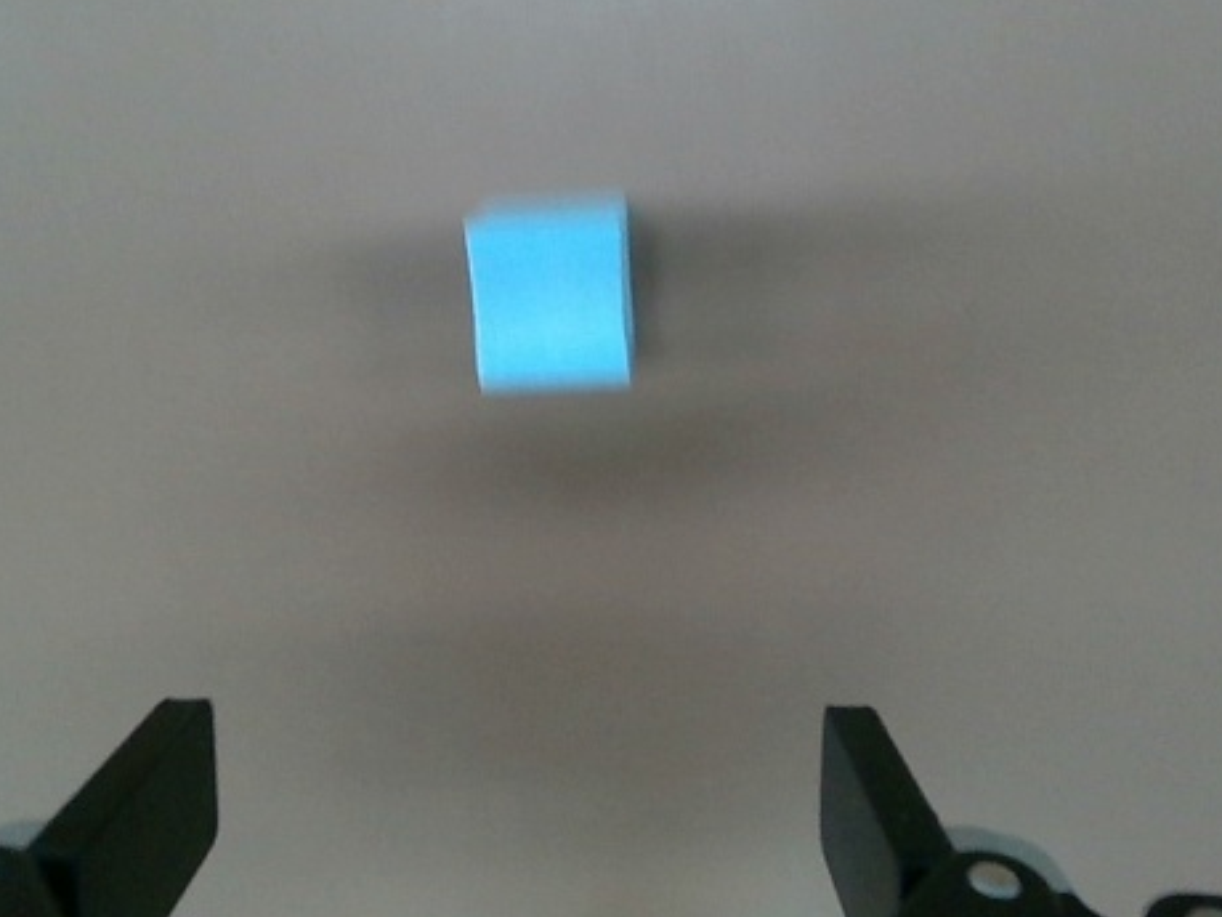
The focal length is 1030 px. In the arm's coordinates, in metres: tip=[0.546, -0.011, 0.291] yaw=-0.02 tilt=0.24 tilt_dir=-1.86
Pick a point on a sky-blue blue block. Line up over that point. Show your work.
Sky-blue blue block: pixel (545, 259)
Going straight down, the gripper lands at: (598, 306)
Offset right in the image ≈ -0.018 m
Offset up in the image ≈ 0.018 m
Image right, in the arm's axes = (cos(yaw), sin(yaw)) = (cos(-0.02), sin(-0.02)) = (1.000, -0.020)
Image up, in the arm's axes = (-sin(yaw), cos(yaw)) = (0.020, 1.000)
Move = offset right * image right + offset up * image up = -0.018 * (1.000, -0.020) + 0.018 * (0.020, 1.000) = (-0.018, 0.018) m
Target = tip + move = (0.546, -0.011) + (-0.018, 0.018) = (0.528, 0.007) m
Distance to move = sqrt((-0.018)^2 + 0.018^2) = 0.025 m
Lined up to begin with (within 0.02 m)? 0.025 >= 0.02, so no
